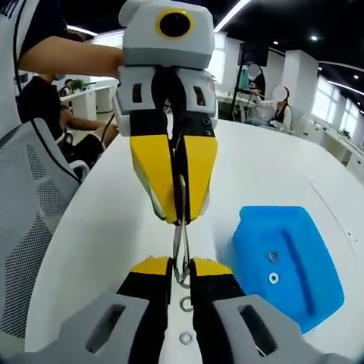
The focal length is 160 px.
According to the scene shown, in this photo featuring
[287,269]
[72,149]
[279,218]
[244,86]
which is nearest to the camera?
[287,269]

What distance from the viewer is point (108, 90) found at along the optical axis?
10.366ft

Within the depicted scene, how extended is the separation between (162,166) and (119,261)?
0.15 m

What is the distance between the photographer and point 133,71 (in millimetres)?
107

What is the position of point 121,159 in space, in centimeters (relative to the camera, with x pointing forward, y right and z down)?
(35.2, -14.0, -5.2)

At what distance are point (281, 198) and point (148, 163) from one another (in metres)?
0.32

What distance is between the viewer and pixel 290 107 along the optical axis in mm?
1591

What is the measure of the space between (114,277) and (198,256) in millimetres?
106

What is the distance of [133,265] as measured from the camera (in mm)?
167

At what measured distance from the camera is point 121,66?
109 mm

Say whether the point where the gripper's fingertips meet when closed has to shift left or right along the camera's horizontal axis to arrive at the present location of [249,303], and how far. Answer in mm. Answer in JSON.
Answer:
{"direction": "right", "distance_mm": 24}

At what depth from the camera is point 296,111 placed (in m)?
1.66

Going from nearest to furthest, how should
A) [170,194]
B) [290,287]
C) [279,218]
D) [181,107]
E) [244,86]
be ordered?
[170,194]
[181,107]
[290,287]
[279,218]
[244,86]

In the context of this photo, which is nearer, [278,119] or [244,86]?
[244,86]

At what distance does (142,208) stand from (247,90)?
188.3 cm

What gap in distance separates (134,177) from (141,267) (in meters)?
0.24

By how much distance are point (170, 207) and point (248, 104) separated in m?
2.31

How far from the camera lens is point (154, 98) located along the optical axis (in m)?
0.10

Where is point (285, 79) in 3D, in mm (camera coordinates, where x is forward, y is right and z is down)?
(2875, 2672, -2690)

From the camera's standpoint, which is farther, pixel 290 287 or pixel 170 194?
pixel 290 287

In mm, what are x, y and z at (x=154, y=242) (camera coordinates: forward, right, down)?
(197, -35, 78)

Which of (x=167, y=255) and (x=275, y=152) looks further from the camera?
(x=275, y=152)

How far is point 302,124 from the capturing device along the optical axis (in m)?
2.56

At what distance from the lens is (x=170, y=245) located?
196 mm

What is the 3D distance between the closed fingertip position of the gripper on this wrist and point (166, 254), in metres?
0.07

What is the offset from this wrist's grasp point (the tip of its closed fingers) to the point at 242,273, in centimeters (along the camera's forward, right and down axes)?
(3.9, 6.9, 4.6)

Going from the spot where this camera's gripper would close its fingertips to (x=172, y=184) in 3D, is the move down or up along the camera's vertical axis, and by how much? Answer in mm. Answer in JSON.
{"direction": "up", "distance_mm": 63}
